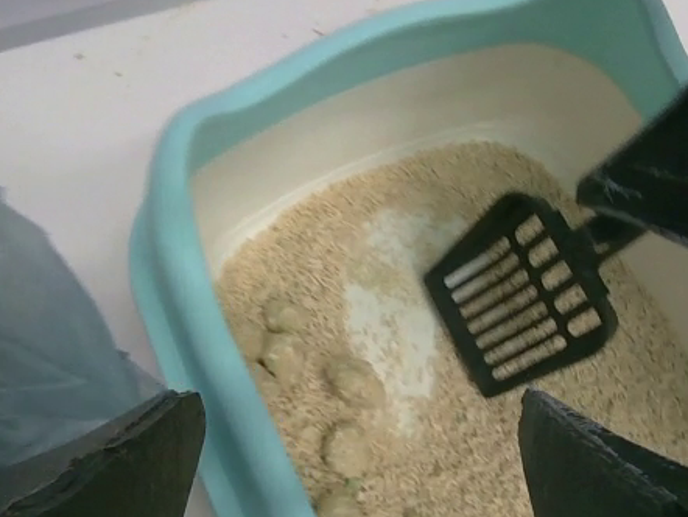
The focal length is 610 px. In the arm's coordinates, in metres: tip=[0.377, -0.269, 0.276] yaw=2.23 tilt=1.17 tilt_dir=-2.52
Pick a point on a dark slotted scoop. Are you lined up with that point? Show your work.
Dark slotted scoop: pixel (519, 291)
Spot straight below the gripper: (322, 467)
Gap right in the picture ≈ 0.111 m
Gap up in the picture ≈ 0.099 m
Picture right, in the arm's axes = (cos(yaw), sin(yaw)) = (cos(2.23), sin(2.23)) = (-0.612, 0.790)
Picture up, in the arm's axes = (-sin(yaw), cos(yaw)) = (-0.790, -0.612)
Move = gap right * picture right + gap up * picture up = 0.111 * (-0.612, 0.790) + 0.099 * (-0.790, -0.612) = (-0.146, 0.027) m
Target = tip + move = (0.377, -0.269) + (-0.146, 0.027) = (0.231, -0.242) m
Length of the move = sqrt((-0.146)^2 + 0.027^2) = 0.148 m
Lined up (within 0.02 m)? 0.148 >= 0.02, so no
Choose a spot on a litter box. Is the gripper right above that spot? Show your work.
Litter box: pixel (547, 64)
Spot straight below the gripper: (322, 467)
Gap right in the picture ≈ 0.132 m
Gap up in the picture ≈ 0.243 m
Picture right, in the arm's axes = (cos(yaw), sin(yaw)) = (cos(2.23), sin(2.23)) = (-0.612, 0.790)
Picture up, in the arm's axes = (-sin(yaw), cos(yaw)) = (-0.790, -0.612)
Move = gap right * picture right + gap up * picture up = 0.132 * (-0.612, 0.790) + 0.243 * (-0.790, -0.612) = (-0.273, -0.044) m
Target = tip + move = (0.377, -0.269) + (-0.273, -0.044) = (0.104, -0.313) m
Length of the move = sqrt((-0.273)^2 + (-0.044)^2) = 0.277 m
Lined up (within 0.02 m)? 0.277 >= 0.02, so no
